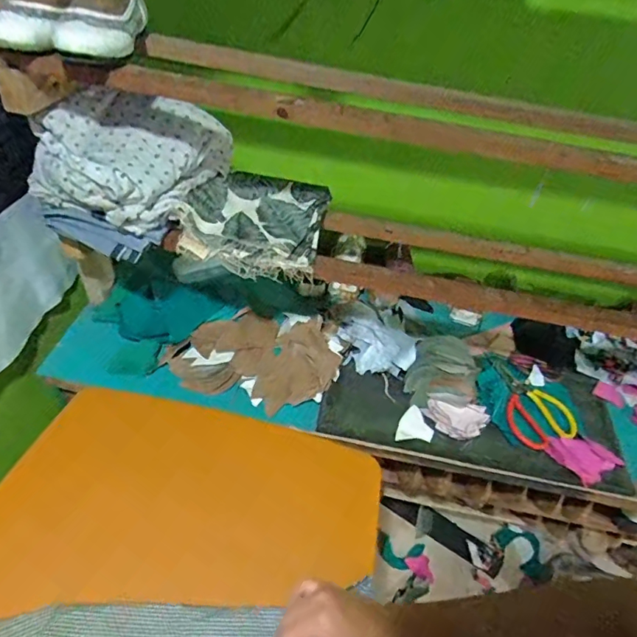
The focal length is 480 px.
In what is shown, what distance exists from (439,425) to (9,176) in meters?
0.84

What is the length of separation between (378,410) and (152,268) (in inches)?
22.62

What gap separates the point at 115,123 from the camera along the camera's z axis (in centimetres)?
73.1

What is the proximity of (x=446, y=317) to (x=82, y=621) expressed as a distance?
842 millimetres

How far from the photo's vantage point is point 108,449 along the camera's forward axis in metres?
0.75

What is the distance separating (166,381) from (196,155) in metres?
0.40

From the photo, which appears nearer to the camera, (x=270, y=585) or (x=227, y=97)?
(x=227, y=97)

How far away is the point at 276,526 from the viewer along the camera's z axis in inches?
30.75

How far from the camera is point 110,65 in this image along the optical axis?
603mm

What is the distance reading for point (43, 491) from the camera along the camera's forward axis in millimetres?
714

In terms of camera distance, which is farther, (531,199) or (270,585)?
(531,199)

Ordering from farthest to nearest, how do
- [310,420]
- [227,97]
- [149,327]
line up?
[149,327]
[310,420]
[227,97]

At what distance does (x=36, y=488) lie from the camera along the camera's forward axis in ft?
2.33

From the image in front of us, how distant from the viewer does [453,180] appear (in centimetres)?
98.4

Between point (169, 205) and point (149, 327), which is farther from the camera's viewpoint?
point (149, 327)

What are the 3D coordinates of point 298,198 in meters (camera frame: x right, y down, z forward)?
(-0.036, -0.213, 0.856)

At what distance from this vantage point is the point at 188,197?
2.435ft

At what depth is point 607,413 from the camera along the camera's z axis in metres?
0.92

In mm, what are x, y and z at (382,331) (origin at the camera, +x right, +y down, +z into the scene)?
(126, 26, 954)

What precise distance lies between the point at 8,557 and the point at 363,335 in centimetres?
66.0

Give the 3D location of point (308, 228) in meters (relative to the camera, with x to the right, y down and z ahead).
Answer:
(-0.016, -0.147, 0.792)

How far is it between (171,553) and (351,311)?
0.55 m

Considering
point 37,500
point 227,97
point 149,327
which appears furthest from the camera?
point 149,327
